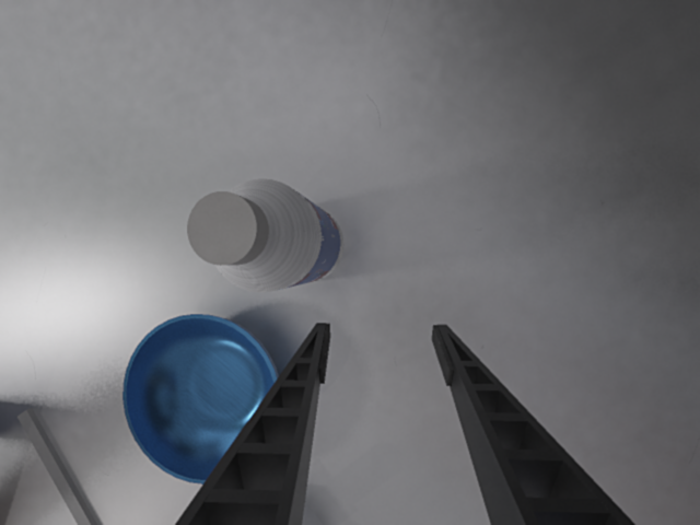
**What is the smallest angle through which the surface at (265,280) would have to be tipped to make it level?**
roughly 57°

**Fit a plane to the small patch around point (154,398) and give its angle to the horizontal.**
roughly 52°

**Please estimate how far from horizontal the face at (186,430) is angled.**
roughly 42°

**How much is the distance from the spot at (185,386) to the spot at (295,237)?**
roughly 0.192 meters

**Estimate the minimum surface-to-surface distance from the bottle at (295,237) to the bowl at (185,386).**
roughly 0.040 meters

